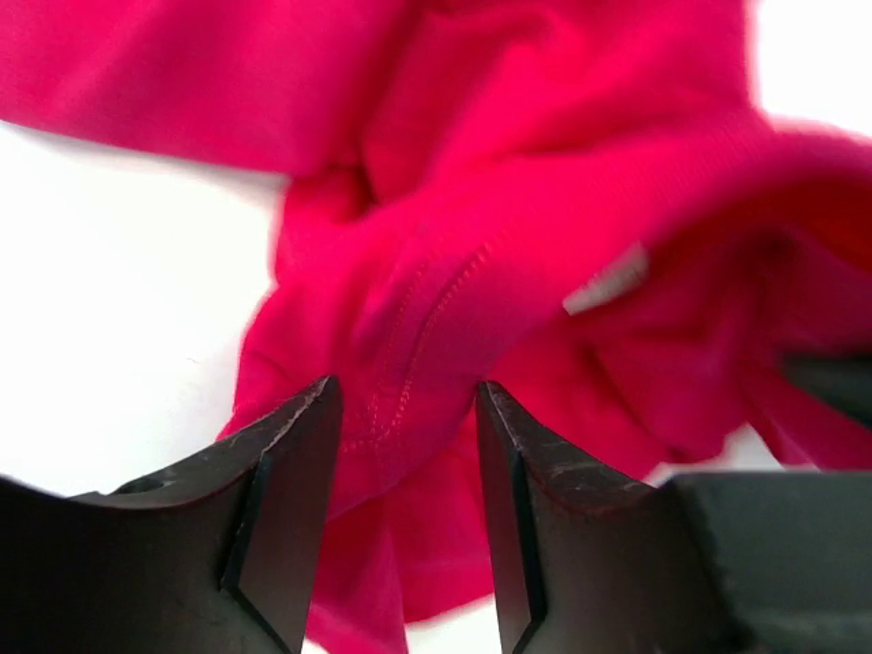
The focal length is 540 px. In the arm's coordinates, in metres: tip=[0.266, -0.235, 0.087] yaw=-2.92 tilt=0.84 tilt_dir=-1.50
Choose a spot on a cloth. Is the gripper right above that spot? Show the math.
Cloth: pixel (483, 150)
Where the gripper would land: (406, 392)
Gap right in the image ≈ 0.020 m
Gap up in the image ≈ 0.067 m
Image right, in the arm's axes = (cos(yaw), sin(yaw)) = (cos(-2.92), sin(-2.92)) = (-0.976, -0.220)
Image up, in the arm's axes = (-sin(yaw), cos(yaw)) = (0.220, -0.976)
Move = gap right × image right + gap up × image up = 0.020 × (-0.976, -0.220) + 0.067 × (0.220, -0.976) = (-0.005, -0.070) m
Target = tip + move = (0.266, -0.235) + (-0.005, -0.070) = (0.261, -0.305) m
Distance to move = √((-0.005)² + (-0.070)²) = 0.070 m
Lined up (within 0.02 m)? 0.070 ≥ 0.02, so no
